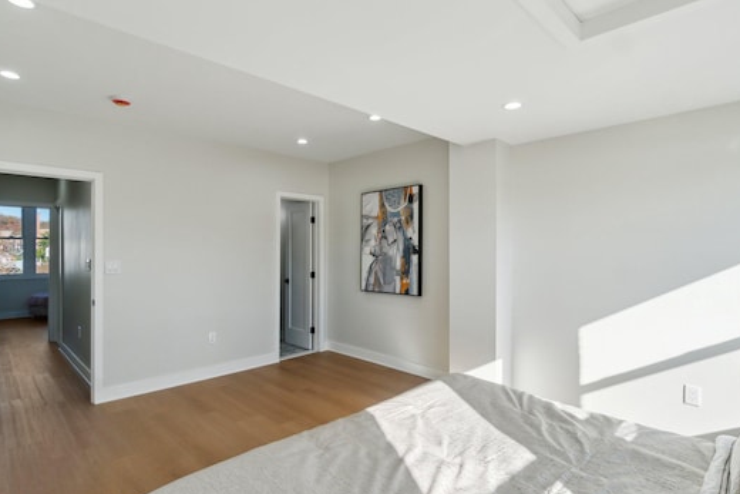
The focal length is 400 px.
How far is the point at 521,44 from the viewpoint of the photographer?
1.89 metres

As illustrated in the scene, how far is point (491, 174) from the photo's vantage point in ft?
11.5

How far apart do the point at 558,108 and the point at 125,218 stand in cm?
374

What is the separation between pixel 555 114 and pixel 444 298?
2.01 m

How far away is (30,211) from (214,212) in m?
6.39

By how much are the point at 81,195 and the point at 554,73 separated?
4742mm

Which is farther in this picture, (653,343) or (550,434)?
(653,343)

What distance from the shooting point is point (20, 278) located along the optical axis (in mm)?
8026

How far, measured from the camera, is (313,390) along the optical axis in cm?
390

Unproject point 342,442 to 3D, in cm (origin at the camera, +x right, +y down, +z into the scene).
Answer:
(-11, 76, 157)

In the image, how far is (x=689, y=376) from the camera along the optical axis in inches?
108

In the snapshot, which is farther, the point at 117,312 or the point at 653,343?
the point at 117,312

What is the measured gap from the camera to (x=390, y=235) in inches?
180

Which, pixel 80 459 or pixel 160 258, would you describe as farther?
pixel 160 258

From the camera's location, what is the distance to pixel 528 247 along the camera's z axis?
3.57 metres

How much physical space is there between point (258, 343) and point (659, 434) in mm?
3953

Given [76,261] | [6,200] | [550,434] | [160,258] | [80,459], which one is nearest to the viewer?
[550,434]

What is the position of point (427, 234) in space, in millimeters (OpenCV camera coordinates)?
(613, -136, 4269)

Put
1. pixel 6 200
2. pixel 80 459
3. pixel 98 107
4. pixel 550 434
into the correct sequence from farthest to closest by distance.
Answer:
pixel 6 200 → pixel 98 107 → pixel 80 459 → pixel 550 434

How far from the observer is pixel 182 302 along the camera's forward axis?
4.11m

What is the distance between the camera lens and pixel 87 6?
1.58 metres

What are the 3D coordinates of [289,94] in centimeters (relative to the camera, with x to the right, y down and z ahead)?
(-59, -113, 299)

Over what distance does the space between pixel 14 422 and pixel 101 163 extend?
2.20 m
